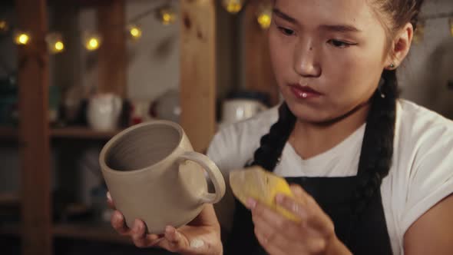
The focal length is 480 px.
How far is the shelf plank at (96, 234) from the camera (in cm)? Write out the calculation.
Opposite edges: (52, 231), (130, 238)
Real size ≈ 36.1 cm
Size in pixels = √((130 - 52)² + (238 - 231)²) = 78 px
Distance from the camera = focal length × real size / size in pixels = 480 × 36.1 / 78 = 222.2 cm
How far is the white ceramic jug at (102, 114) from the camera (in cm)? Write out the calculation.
Opposite edges: (104, 93), (104, 131)
Real size ≈ 17.7 cm
Size in pixels = 131 - 93 = 38 px
Distance from the camera = focal length × real size / size in pixels = 480 × 17.7 / 38 = 223.6 cm
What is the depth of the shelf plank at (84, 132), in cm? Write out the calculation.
Opposite edges: (50, 130), (118, 132)
Real size ≈ 31.7 cm
Size in pixels = √((118 - 50)² + (132 - 130)²) = 68 px
Distance from the camera = focal length × real size / size in pixels = 480 × 31.7 / 68 = 223.8 cm
